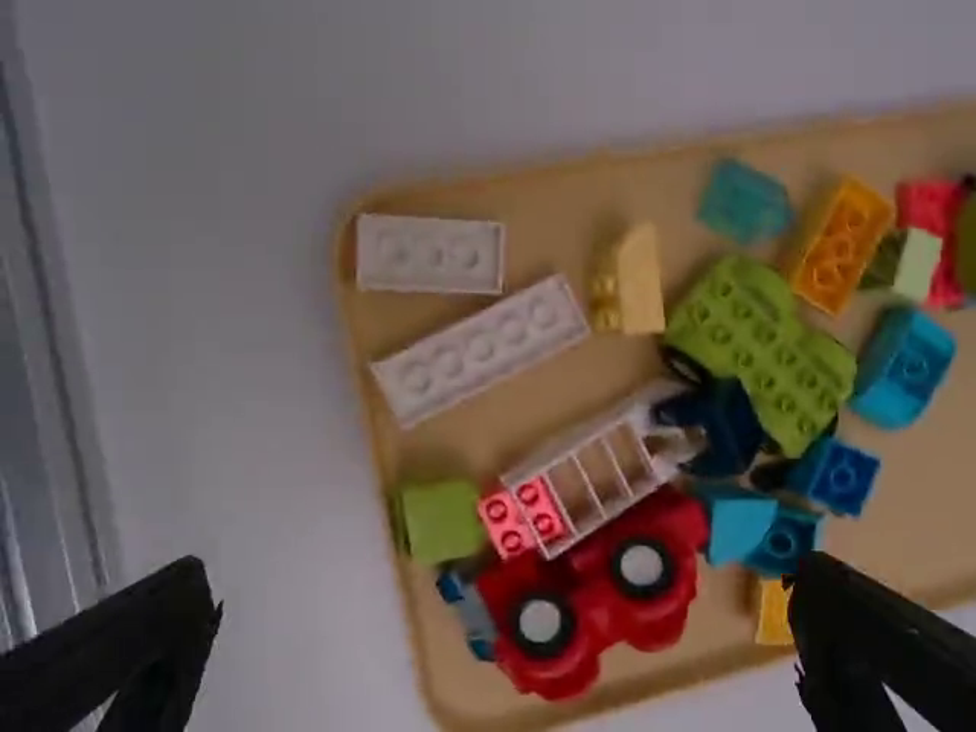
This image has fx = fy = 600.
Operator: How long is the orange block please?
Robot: 67 mm
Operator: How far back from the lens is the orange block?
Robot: 295 mm
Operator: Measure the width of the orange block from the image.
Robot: 38 mm
